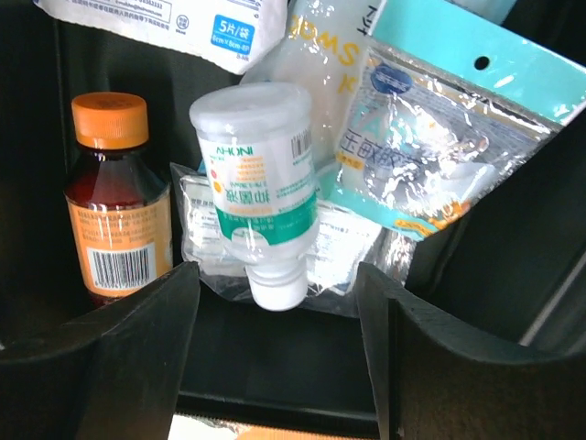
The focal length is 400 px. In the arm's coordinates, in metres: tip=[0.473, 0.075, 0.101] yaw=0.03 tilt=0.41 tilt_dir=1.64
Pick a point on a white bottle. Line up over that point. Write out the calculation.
White bottle: pixel (251, 116)
Spot straight below the gripper: (278, 252)
Gap right in the image ≈ -0.007 m
Gap up in the image ≈ 0.055 m
Image right, in the arm's axes = (cos(yaw), sin(yaw)) = (cos(0.03), sin(0.03)) = (1.000, 0.030)
Image up, in the arm's axes = (-sin(yaw), cos(yaw)) = (-0.030, 1.000)
Move = gap right · image right + gap up · image up = -0.007 · (1.000, 0.030) + 0.055 · (-0.030, 1.000) = (-0.009, 0.055) m
New position = tip + move = (0.473, 0.075) + (-0.009, 0.055) = (0.464, 0.130) m
Distance to move = √((-0.009)² + 0.055²) = 0.056 m
Lined up to begin with (within 0.02 m)? 0.056 ≥ 0.02, so no
